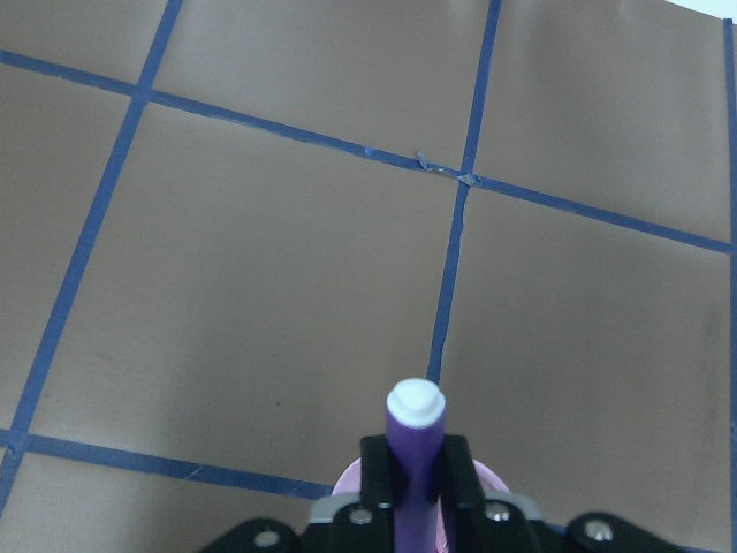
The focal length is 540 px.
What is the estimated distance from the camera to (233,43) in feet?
1.263

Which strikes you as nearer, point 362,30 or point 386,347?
point 386,347

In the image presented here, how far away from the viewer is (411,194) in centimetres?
38.4

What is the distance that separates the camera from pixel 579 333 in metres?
0.386

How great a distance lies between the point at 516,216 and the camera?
39.5 cm

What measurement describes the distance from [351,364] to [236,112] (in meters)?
0.192

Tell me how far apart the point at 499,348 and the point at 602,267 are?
10.3 cm

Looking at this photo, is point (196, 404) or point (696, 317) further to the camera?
point (696, 317)

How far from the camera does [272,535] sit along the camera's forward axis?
0.337ft

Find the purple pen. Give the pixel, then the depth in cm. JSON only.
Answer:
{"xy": [413, 460], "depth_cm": 14.1}

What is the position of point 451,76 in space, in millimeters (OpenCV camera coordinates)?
(56, -152, 411)

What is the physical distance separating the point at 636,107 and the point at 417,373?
28.2 centimetres

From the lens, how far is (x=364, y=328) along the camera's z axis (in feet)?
1.179

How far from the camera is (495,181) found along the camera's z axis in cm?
39.9

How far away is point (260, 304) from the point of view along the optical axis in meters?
0.350

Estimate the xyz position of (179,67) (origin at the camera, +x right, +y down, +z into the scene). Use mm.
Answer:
(-139, -145, 374)

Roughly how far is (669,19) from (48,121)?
0.492 meters
